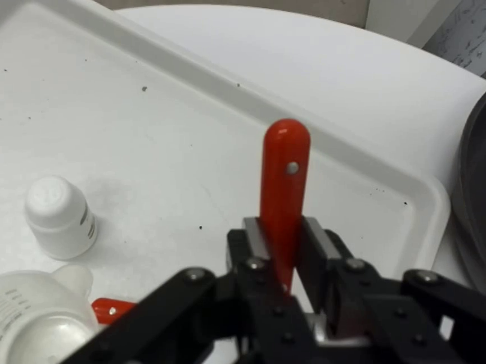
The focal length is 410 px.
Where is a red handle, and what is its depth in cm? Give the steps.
Pixel: (285, 149)
Opposite edges: (260, 202), (302, 207)
Span in the image = sqrt((302 - 260)^2 + (207 - 202)^2) = 42 px
True span: about 1.7 cm
Distance from the camera = focal length * true span / span in the image = 410 * 1.7 / 42 = 16.6 cm
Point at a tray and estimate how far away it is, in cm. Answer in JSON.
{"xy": [43, 90], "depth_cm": 36.7}
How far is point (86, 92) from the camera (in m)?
0.370
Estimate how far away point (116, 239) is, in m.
0.320
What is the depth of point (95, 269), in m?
0.310
